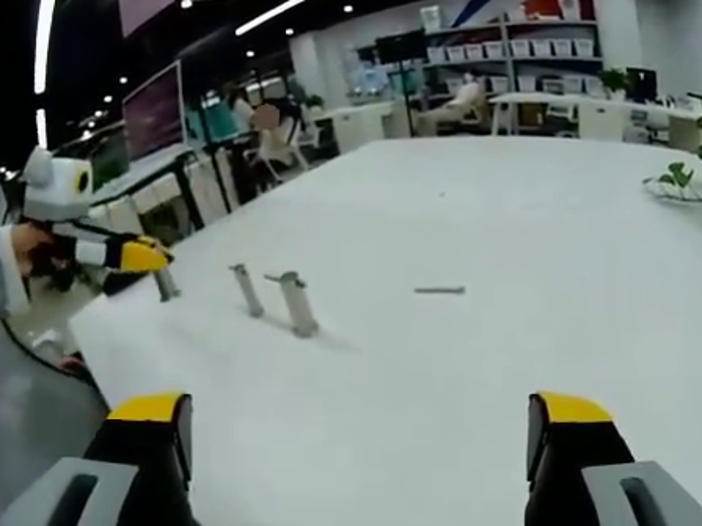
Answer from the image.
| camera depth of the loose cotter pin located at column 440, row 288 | 34 cm |
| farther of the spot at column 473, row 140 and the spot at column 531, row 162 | The spot at column 473, row 140 |
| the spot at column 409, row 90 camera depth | 388 cm |
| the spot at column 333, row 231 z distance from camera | 54 cm |
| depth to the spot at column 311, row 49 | 525 cm |
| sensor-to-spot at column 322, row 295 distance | 38 cm |
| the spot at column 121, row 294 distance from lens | 50 cm |
